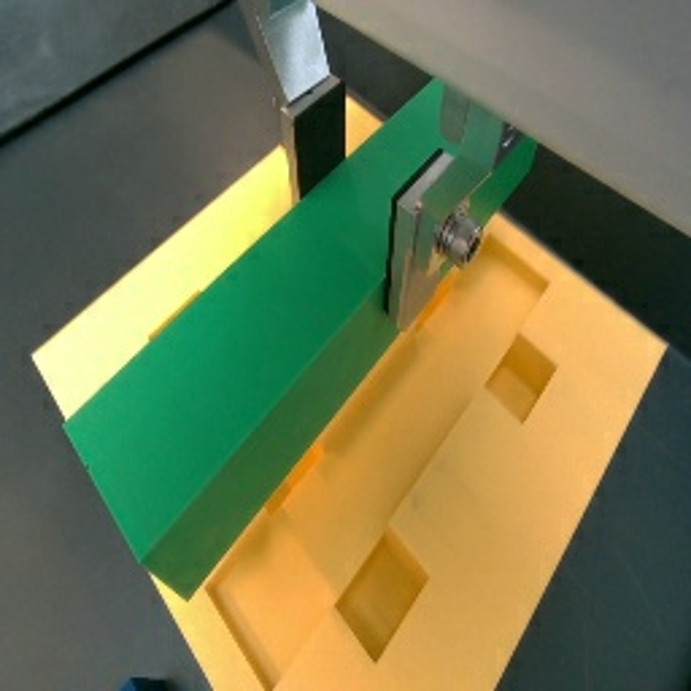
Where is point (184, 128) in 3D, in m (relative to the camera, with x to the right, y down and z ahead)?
(-0.134, -0.143, 0.367)

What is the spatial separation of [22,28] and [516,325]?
0.437m

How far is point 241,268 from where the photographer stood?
4.97 inches

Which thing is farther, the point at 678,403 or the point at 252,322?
the point at 678,403

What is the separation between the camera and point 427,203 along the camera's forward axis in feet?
0.346

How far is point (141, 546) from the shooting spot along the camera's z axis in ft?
0.304

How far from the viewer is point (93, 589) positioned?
0.218 meters

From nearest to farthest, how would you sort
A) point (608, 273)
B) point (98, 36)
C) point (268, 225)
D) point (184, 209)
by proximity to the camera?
1. point (268, 225)
2. point (608, 273)
3. point (184, 209)
4. point (98, 36)

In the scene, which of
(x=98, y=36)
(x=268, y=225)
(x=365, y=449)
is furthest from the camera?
(x=98, y=36)

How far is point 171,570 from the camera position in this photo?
0.338ft

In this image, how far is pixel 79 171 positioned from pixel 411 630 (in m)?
0.359

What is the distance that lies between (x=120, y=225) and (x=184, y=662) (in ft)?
0.781

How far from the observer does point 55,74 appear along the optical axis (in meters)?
0.373

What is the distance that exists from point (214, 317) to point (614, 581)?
227mm

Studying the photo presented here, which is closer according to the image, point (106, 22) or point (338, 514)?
point (338, 514)

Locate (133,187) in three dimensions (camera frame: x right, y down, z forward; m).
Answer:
(-0.165, -0.095, 0.337)

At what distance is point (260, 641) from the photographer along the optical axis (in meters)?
0.172

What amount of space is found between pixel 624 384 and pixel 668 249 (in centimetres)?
9.2

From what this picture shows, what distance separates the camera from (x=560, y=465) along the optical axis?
187 millimetres

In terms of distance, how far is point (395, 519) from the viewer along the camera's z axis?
0.179 m

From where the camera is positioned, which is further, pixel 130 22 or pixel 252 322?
pixel 130 22

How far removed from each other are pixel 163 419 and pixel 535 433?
162 millimetres

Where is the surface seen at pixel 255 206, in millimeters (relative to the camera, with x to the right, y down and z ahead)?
(-50, -63, 254)
